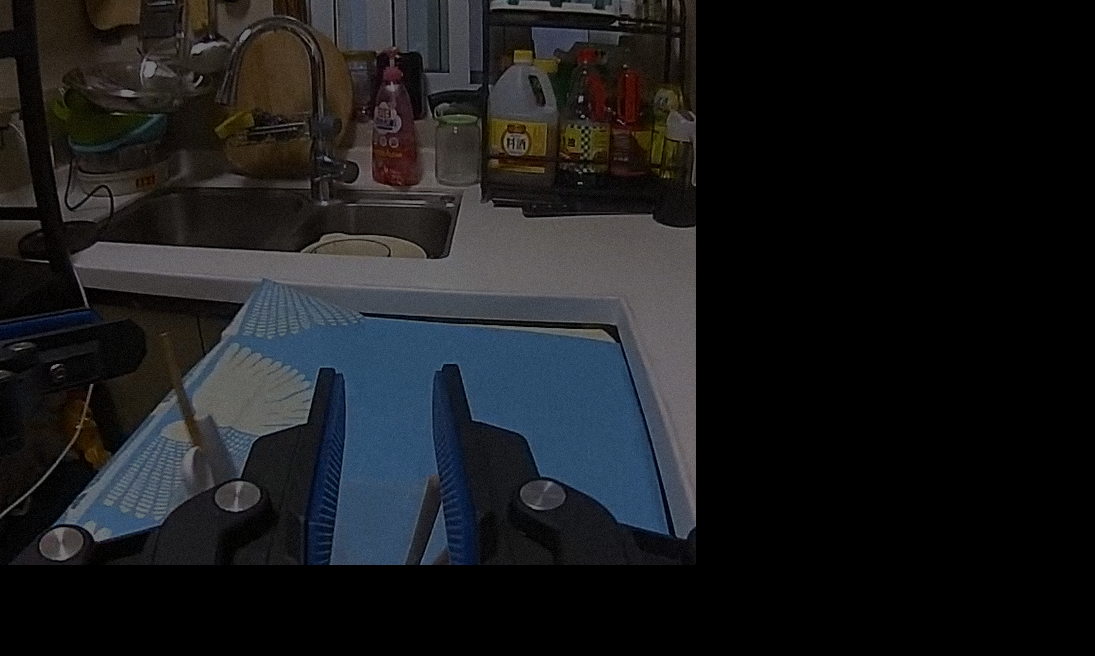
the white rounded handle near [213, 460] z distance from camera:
29cm
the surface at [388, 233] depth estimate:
111cm
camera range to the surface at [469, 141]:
113cm
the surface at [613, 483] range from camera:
46cm
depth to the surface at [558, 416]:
55cm
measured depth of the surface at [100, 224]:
102cm
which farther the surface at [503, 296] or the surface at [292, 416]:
The surface at [503, 296]
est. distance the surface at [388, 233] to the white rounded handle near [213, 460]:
85cm
